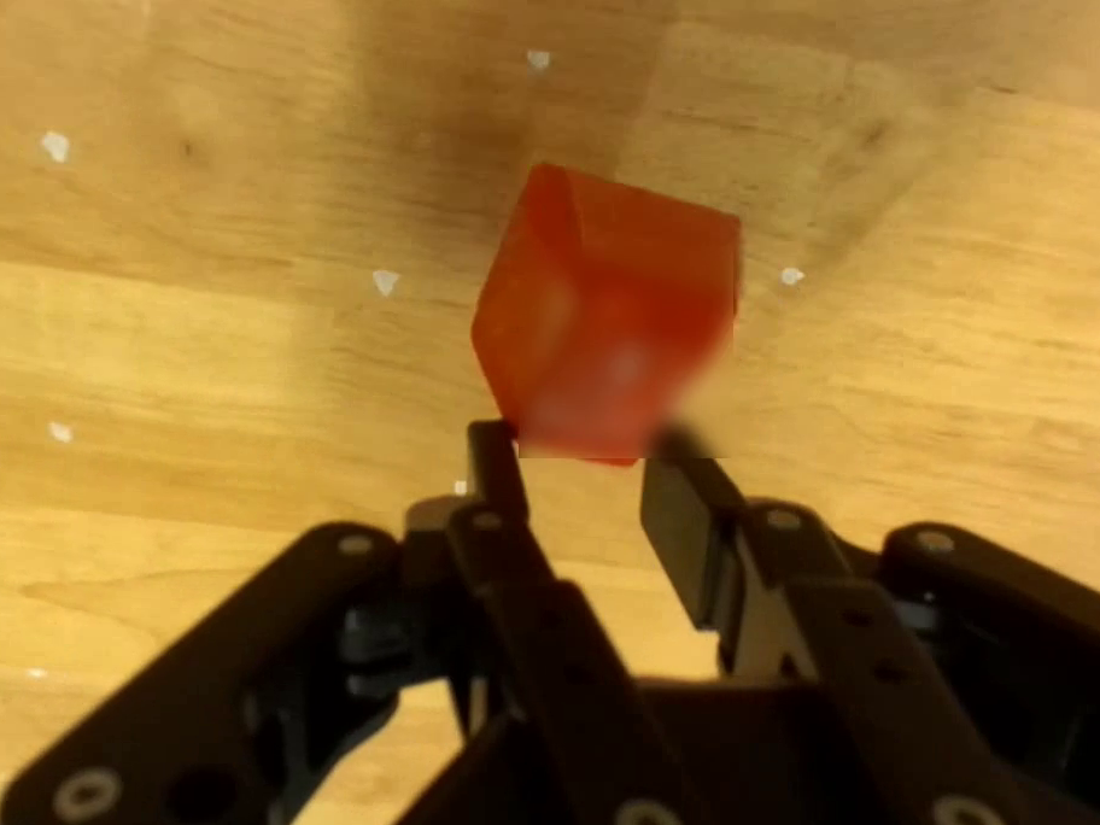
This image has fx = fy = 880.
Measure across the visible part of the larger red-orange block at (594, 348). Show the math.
Real span ≈ 4.9 cm
Opposite edges: (565, 454), (640, 188)
Span in the image = √((640 − 565)² + (454 − 188)²) = 276 px
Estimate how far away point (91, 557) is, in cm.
25.7
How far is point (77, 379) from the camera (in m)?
0.22
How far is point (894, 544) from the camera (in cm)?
12.1
